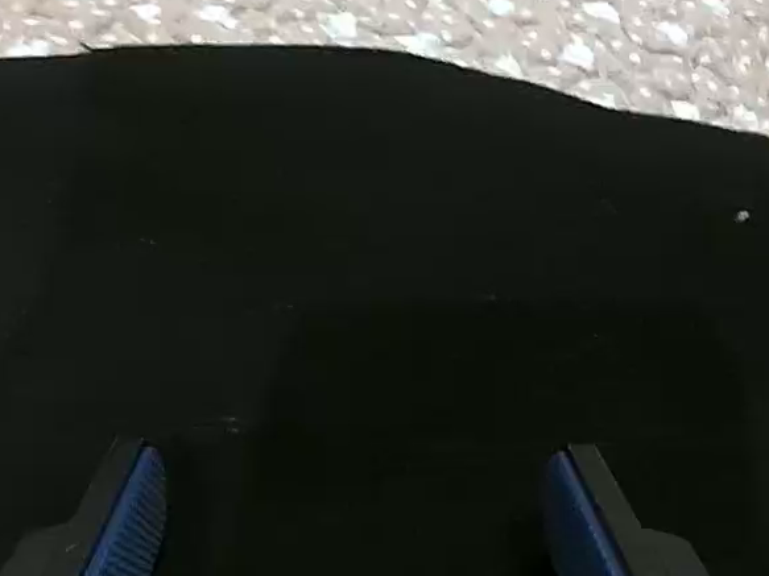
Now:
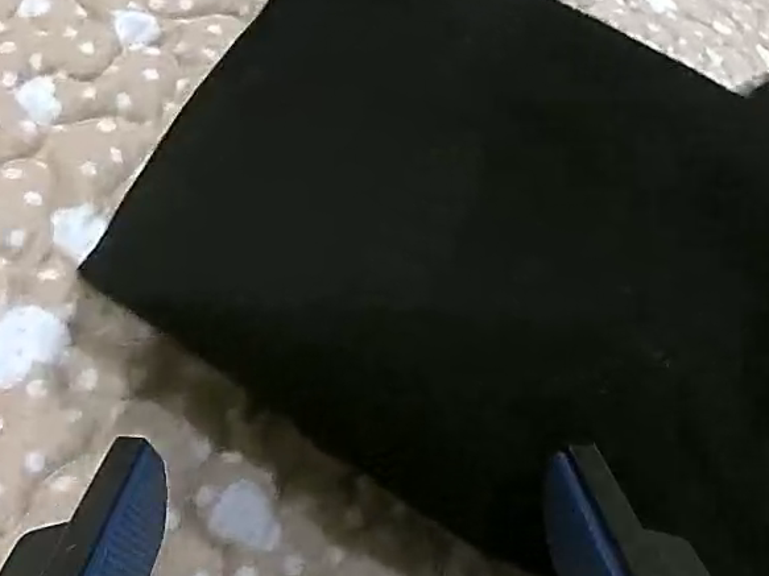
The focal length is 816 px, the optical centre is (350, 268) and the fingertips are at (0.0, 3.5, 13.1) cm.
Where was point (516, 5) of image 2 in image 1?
[83, 69]
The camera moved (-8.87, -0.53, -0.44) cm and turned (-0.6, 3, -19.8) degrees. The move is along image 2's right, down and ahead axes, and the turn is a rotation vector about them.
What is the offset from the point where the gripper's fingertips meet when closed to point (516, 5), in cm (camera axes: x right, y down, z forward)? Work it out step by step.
In image 1: (83, 69)
Lens distortion: large, but it has little effect on this depth
Corrected for the turn = (83, 69) rotated by (0.6, -3, 19.8) degrees = (122, -31)
Shift in x = 122 - 516 = -394 px
Pixels from centre = 122 - 350 = -228 px
Depth = (focal length * move right - pixels from centre * move ahead) / shift = (816 * (-8.87) - (-228) * (-0.44)) / (-394) = (-7237.92 - 100.32) / (-394) = -7338.24 / (-394) = 18.6 cm
Right of the camera ~ 4.0 cm
Down from the camera ~ -6.3 cm
From the fingertips = (right, down, depth) - fingertips = (4.0, -6.3, 18.6) - (0.0, 3.5, 13.1) = (4.0, -9.8, 5.5) cm
Between the fingers? no
